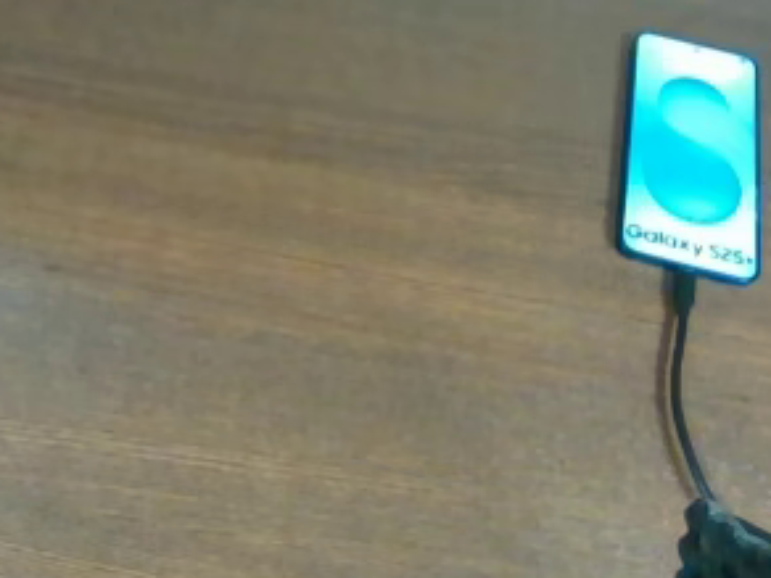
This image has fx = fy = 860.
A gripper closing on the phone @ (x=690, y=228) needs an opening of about 7.9 cm.
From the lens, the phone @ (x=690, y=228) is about 45.7 cm away.
